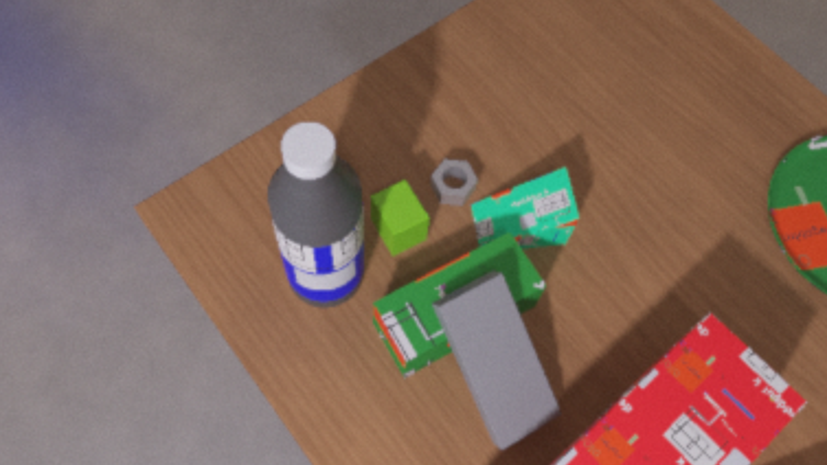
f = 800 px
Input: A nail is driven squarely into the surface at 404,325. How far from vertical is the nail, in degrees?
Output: 1 degree.
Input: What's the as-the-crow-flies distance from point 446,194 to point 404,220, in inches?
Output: 2 in.
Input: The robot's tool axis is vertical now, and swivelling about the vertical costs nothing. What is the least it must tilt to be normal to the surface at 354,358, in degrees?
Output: 0 degrees.
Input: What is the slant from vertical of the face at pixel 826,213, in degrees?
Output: 90 degrees.
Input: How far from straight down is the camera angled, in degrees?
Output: 25 degrees.
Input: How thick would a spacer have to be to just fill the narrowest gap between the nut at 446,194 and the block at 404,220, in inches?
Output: 1 in.
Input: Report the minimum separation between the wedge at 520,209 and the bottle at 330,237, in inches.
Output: 4 in.
